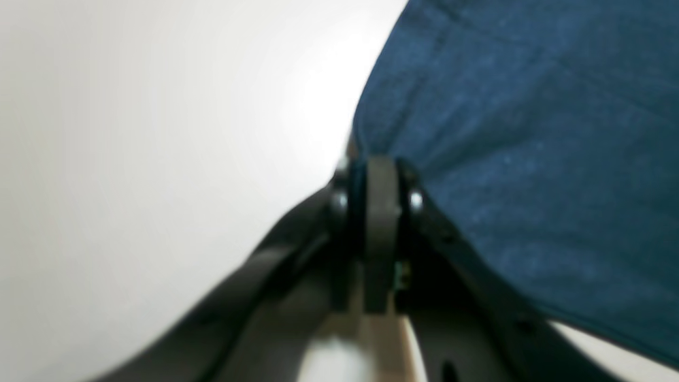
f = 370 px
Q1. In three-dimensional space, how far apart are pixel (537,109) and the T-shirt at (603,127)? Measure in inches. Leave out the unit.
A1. 1.2

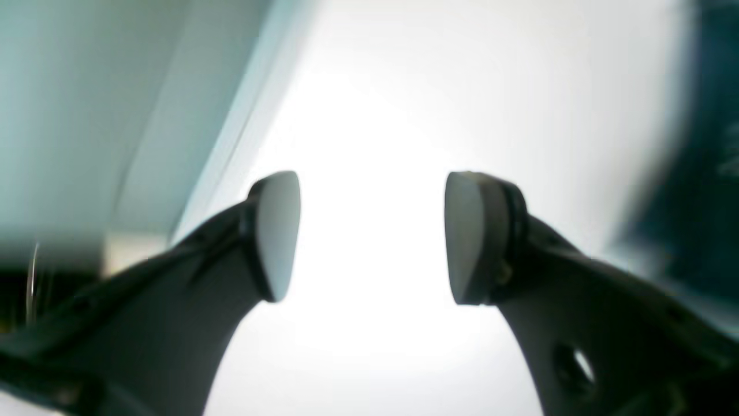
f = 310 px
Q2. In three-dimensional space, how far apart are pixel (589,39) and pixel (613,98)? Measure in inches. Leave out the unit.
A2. 2.1

